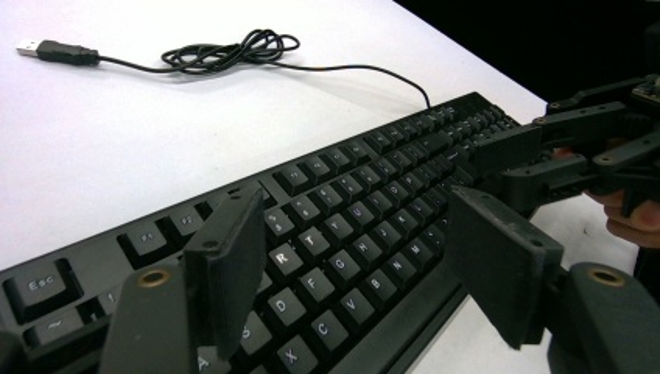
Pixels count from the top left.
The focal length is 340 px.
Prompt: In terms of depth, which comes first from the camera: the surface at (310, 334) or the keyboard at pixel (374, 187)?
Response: surface at (310, 334)

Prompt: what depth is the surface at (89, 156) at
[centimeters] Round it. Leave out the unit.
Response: 19

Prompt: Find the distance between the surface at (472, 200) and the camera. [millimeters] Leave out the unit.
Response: 89

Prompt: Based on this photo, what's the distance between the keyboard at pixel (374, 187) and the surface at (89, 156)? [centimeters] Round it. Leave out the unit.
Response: 17

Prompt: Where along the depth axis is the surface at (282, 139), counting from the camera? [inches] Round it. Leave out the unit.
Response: 10

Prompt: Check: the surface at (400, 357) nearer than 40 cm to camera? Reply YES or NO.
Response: YES.

